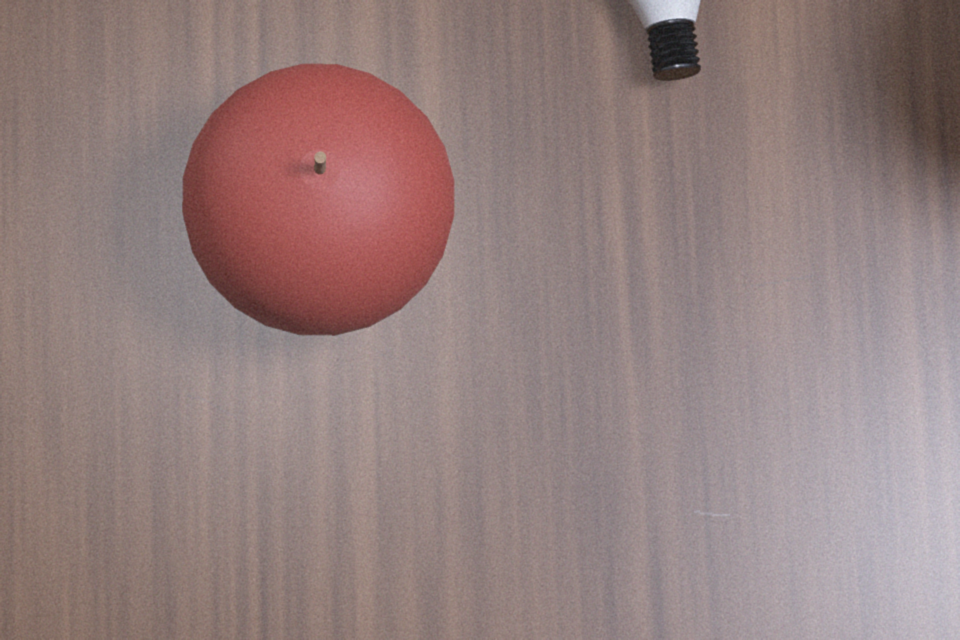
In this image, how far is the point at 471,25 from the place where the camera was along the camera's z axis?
0.623 meters

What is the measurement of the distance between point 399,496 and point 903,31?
169mm

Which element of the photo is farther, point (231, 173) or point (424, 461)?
point (424, 461)

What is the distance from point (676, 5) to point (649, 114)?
0.094 feet

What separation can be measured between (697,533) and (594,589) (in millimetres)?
28

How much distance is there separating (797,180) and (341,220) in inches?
4.96

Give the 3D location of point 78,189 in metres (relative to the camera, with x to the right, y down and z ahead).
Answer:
(-0.095, -0.031, 0.609)

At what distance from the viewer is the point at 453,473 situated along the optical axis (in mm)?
602

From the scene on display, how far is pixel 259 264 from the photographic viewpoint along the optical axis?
0.560 m

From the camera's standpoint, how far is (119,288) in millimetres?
605

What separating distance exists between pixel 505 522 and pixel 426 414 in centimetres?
3.1

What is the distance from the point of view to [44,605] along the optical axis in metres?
0.590

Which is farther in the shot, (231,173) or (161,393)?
(161,393)

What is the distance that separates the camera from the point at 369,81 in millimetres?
572

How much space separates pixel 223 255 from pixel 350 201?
31mm

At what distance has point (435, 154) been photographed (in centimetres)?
57.2

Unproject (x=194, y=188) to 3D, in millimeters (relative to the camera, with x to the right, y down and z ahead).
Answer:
(-63, -29, 568)

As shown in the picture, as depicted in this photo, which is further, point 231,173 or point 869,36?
point 869,36

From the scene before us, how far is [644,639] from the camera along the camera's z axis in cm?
59.8

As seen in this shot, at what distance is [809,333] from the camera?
61.5 cm

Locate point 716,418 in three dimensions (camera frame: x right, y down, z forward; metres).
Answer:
(0.056, 0.023, 0.609)
